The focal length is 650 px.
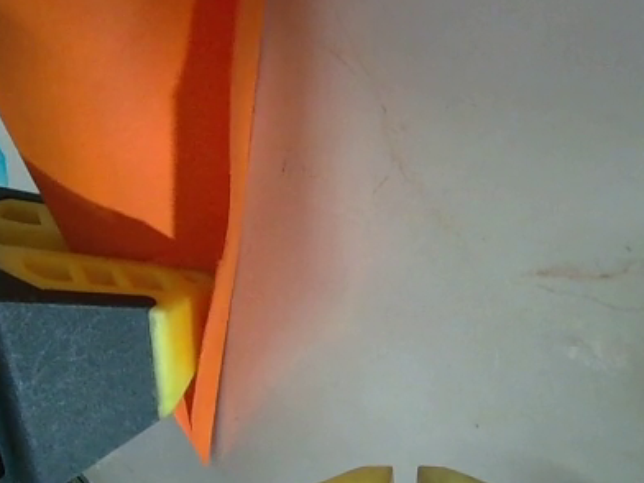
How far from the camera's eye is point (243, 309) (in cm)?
19.4

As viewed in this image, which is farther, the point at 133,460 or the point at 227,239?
the point at 133,460

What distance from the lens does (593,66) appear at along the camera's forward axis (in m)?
0.090

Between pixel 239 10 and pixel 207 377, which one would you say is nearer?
pixel 239 10

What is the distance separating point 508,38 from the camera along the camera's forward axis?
0.330ft

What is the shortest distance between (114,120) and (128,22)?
0.075ft

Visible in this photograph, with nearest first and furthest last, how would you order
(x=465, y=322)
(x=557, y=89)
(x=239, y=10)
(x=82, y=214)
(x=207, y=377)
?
(x=557, y=89) < (x=465, y=322) < (x=239, y=10) < (x=82, y=214) < (x=207, y=377)

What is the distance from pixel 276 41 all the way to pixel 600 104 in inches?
3.28

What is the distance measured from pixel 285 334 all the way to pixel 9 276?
6.8 cm

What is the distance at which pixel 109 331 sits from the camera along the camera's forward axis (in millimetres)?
153

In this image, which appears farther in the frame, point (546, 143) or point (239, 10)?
point (239, 10)

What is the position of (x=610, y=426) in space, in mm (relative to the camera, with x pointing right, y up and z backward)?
(47, -30, -99)

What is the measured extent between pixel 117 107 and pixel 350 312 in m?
0.073

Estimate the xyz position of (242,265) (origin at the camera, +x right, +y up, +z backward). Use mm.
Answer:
(-22, -7, -189)

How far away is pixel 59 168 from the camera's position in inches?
6.51

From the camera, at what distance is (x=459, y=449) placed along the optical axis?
13.0 cm

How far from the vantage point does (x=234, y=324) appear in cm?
20.2

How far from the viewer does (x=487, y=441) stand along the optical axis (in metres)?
0.123

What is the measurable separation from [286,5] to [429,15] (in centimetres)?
4.4

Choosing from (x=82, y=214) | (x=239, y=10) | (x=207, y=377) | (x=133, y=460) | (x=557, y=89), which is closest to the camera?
(x=557, y=89)

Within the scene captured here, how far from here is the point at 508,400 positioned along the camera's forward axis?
0.116 metres

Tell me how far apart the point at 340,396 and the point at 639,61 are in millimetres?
108

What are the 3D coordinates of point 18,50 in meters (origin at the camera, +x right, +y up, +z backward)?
(-0.067, 0.042, -0.153)
